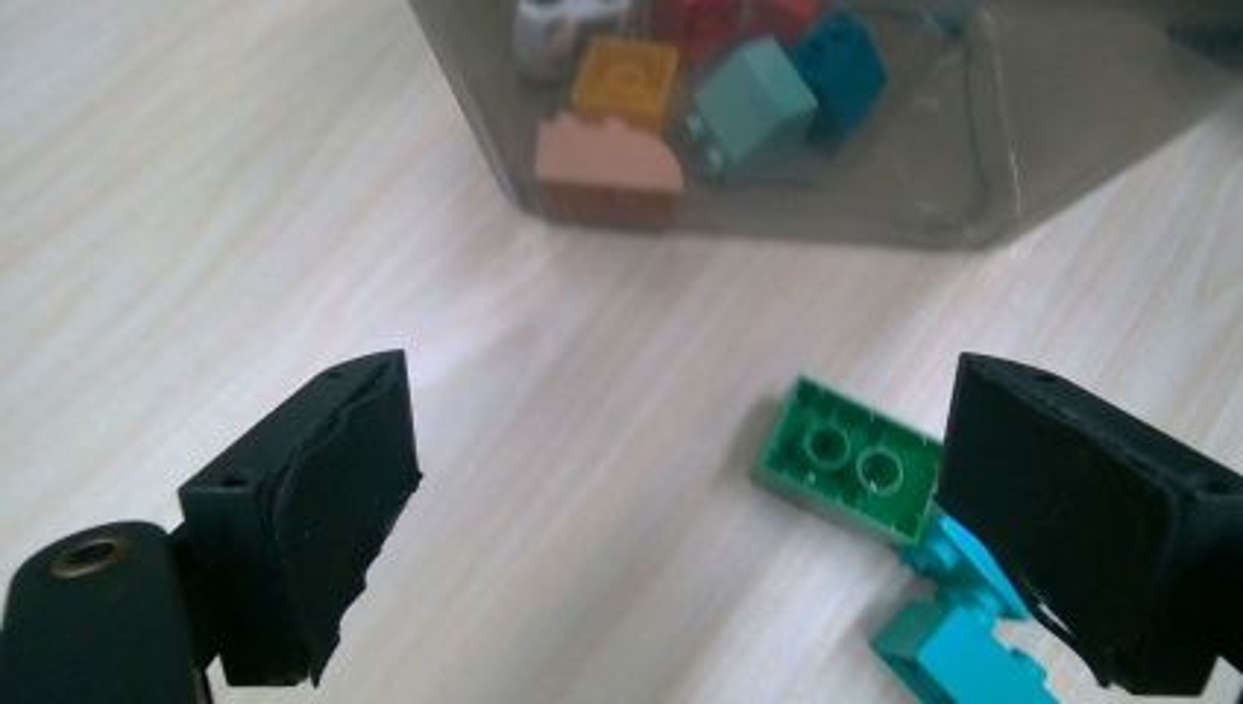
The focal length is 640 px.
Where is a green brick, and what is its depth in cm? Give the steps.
Position in the image: (848, 462)
Opposite edges: (833, 513), (877, 415)
Apparent size = sqrt((877 - 833)^2 + (513 - 415)^2) = 107 px
Physical size ≈ 3.3 cm
Distance from the camera = focal length * physical size / apparent size = 640 * 3.3 / 107 = 19.7 cm
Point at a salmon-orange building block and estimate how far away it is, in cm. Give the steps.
Position in the image: (605, 168)
Opposite edges: (538, 163), (680, 181)
Apparent size = sqrt((680 - 538)^2 + (181 - 163)^2) = 143 px
Physical size ≈ 4.4 cm
Distance from the camera = focal length * physical size / apparent size = 640 * 4.4 / 143 = 19.7 cm
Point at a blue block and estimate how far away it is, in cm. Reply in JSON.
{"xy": [834, 57], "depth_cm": 13.5}
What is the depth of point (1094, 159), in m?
0.168
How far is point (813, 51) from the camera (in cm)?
13.4
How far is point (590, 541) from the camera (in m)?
0.199
